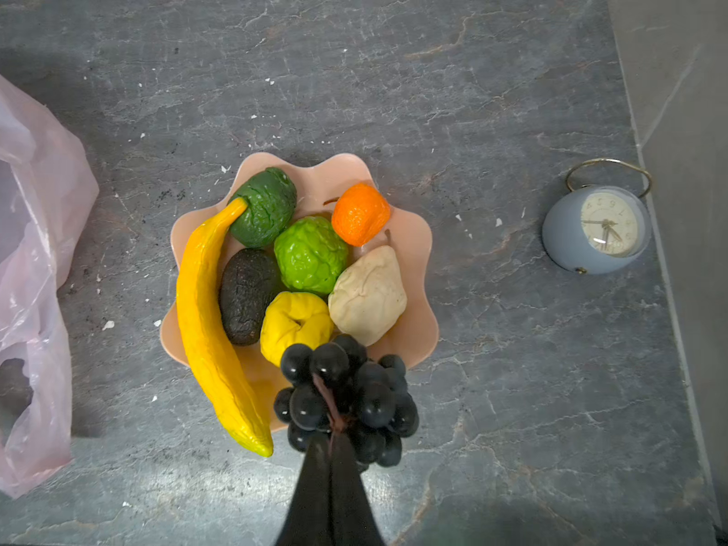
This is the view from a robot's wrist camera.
How far from the camera would you say the light green fruit at pixel (311, 255) is? (Unit: centimeters) Leave out the unit. -> 27.3
The banana at pixel (206, 321) vs the small blue-grey clock at pixel (595, 230), which is nearer the lens? -> banana
Depth to the lemon at pixel (293, 321), please. (Unit: centimeters) Leave out the unit. -> 25.8
Give the depth of point (146, 288) relative to the camera. (Unit: centimeters) Leave out the unit. -> 31.6
Depth of the dark green fruit at pixel (265, 205) from the viewer? (Unit: centimeters) Leave out the unit. -> 26.4
Quick one: how much further out is point (265, 90) than point (67, 351)? (Unit: centimeters) Leave out the unit. -> 13.9
how much behind the peach scalloped plate at pixel (422, 246) is point (633, 287)
(Unit: centimeters) Leave out the unit. -> 8.7
